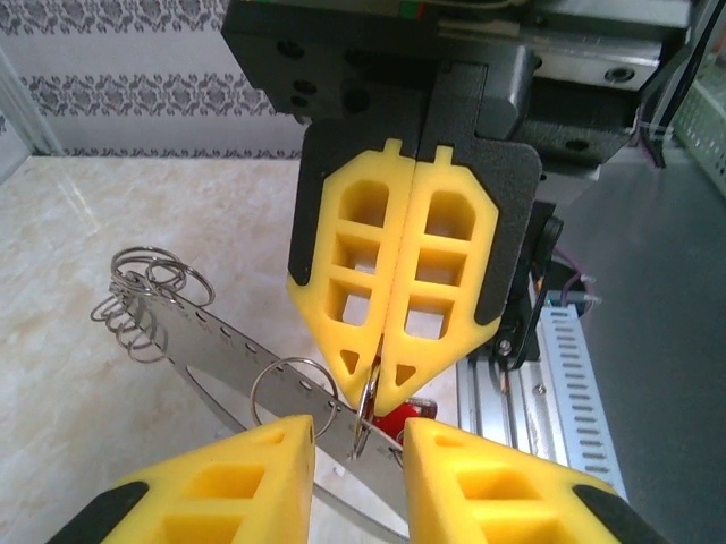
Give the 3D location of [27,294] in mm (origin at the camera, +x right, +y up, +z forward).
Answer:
(-401, -22, 540)

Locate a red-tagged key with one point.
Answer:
(394,425)

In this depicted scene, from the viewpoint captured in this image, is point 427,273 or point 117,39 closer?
point 427,273

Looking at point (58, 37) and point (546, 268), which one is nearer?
point (546, 268)

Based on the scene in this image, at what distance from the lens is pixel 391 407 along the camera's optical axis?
0.111m

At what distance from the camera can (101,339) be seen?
1.599ft

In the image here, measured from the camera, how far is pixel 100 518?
57mm

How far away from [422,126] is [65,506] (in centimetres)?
43.9

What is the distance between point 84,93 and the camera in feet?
2.430

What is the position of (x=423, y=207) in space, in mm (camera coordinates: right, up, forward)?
(15, 15, 101)

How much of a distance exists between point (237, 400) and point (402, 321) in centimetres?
36.3

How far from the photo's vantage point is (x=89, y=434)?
0.413 metres

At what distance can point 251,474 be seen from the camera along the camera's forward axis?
73 millimetres

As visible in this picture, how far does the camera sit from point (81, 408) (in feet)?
1.415

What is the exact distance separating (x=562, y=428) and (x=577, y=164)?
33.0cm

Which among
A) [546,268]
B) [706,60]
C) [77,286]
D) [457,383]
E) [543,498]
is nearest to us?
[543,498]

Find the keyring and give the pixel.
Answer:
(254,391)

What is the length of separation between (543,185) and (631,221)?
0.512 m

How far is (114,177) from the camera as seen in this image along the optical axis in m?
0.702
